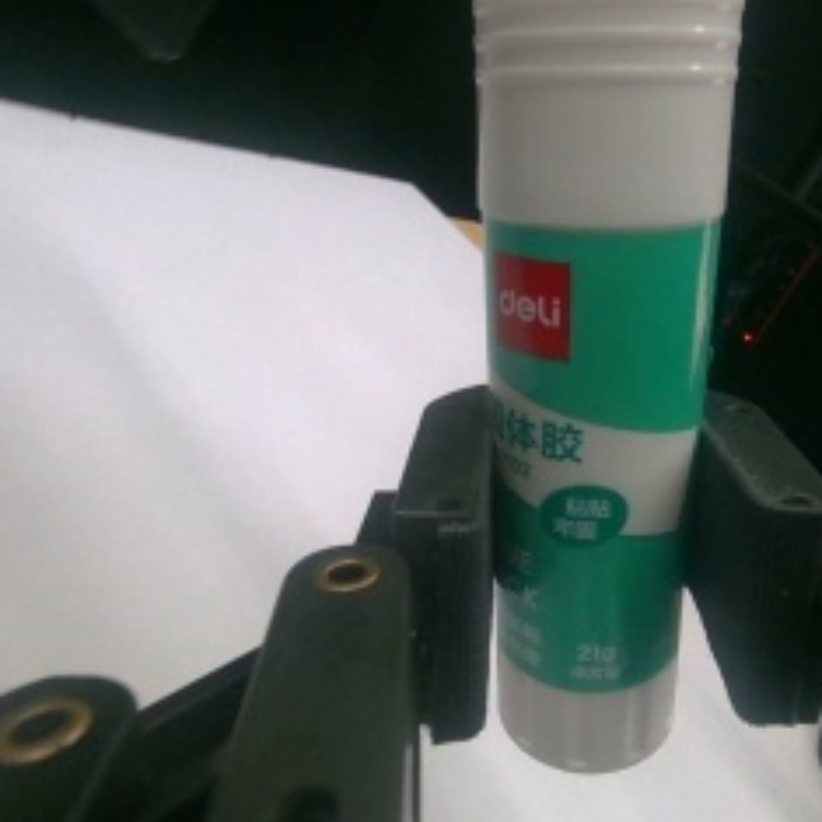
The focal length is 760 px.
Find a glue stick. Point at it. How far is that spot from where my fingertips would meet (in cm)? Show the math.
Where the fingertips would meet: at (570, 446), depth ~ 11.2 cm
Glue stick: at (606, 61), depth ~ 6.9 cm
Forward = object depth - fingertip depth = 6.9 - 11.2 = -4.3 cm
Right of the fingertips ~ 0.0 cm
Down from the fingertips ~ -3.8 cm
Straight-line distance = sqrt(forward**2 + right**2 + down**2) = sqrt((-4.3)**2 + 0.0**2 + (-3.8)**2) = 5.7 cm
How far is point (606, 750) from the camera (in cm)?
9.8
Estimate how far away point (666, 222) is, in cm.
7.5
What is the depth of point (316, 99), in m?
1.186
